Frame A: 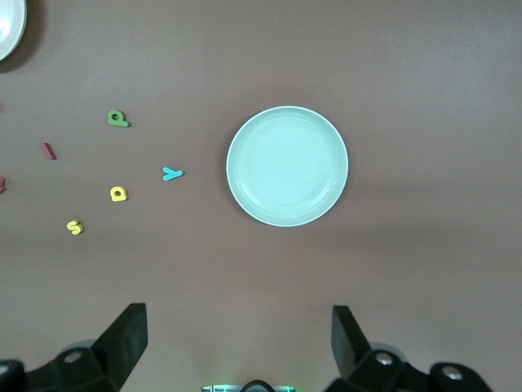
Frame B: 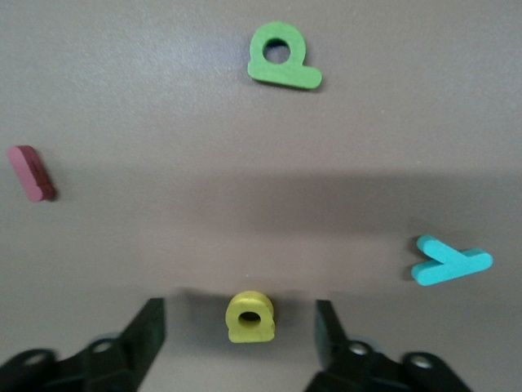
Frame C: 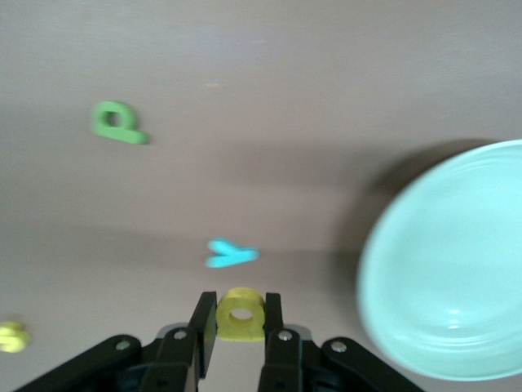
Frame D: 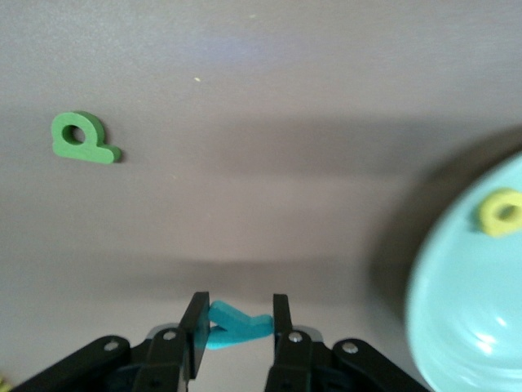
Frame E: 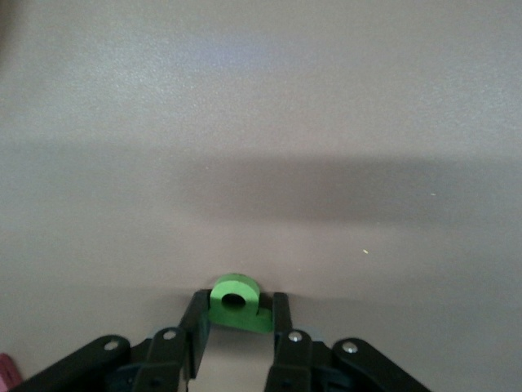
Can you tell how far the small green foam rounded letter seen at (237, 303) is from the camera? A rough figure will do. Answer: 156 mm
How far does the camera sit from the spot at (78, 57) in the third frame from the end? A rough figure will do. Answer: 202 mm
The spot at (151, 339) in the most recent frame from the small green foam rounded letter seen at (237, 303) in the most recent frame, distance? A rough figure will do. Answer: 45 mm
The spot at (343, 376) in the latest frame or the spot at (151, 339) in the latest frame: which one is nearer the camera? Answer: the spot at (343, 376) in the latest frame
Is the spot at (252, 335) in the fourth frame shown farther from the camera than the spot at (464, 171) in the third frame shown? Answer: no
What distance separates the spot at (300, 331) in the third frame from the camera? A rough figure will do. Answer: 255 mm
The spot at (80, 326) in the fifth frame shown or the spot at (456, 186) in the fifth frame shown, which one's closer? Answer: the spot at (456, 186) in the fifth frame shown
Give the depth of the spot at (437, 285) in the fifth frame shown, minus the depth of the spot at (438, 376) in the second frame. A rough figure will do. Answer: 58 mm
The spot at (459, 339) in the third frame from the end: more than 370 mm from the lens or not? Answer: no
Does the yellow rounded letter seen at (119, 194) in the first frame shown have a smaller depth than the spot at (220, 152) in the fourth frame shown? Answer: no
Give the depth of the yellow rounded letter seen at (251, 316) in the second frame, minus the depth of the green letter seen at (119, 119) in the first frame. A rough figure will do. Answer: -343 mm
